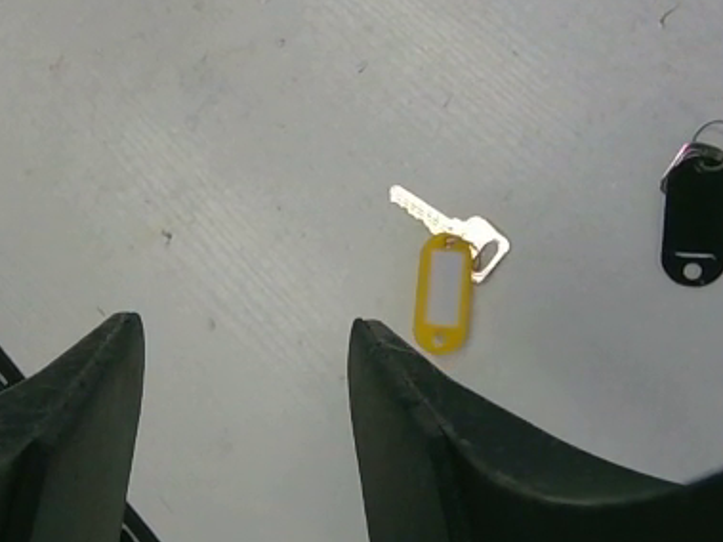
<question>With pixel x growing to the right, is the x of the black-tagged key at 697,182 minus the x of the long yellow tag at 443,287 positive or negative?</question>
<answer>positive</answer>
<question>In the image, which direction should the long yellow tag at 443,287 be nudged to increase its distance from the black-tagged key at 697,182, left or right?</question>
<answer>left</answer>
